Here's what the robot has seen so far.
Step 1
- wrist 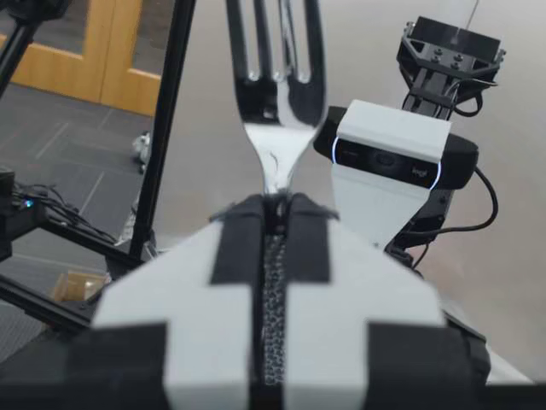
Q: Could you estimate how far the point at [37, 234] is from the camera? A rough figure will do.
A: 212 cm
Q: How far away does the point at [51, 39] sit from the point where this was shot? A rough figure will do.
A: 357 cm
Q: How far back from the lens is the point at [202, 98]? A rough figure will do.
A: 74 cm
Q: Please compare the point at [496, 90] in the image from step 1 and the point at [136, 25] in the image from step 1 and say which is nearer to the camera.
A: the point at [496, 90] in the image from step 1
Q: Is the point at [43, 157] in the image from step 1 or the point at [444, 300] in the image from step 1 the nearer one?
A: the point at [444, 300] in the image from step 1
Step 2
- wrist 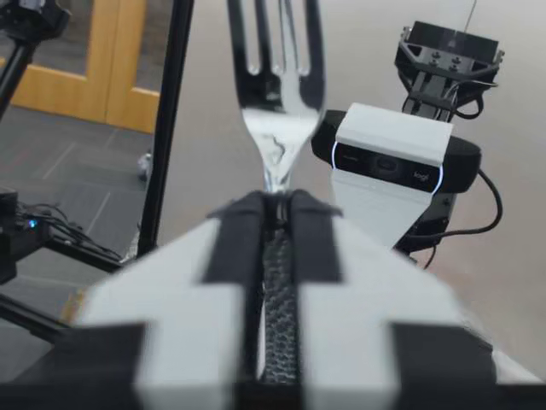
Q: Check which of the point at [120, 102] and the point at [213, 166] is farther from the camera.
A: the point at [120, 102]
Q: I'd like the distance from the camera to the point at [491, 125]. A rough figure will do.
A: 76 cm
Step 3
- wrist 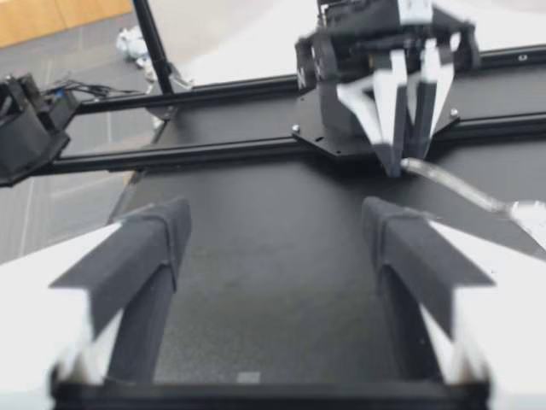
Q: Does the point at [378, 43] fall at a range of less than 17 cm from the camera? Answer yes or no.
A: no
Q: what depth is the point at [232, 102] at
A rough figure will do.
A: 84 cm
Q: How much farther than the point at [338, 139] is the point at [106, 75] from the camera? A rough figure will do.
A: 216 cm
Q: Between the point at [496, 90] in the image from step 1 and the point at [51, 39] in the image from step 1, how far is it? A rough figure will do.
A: 345 cm
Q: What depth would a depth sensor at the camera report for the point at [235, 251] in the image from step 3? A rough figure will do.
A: 57 cm
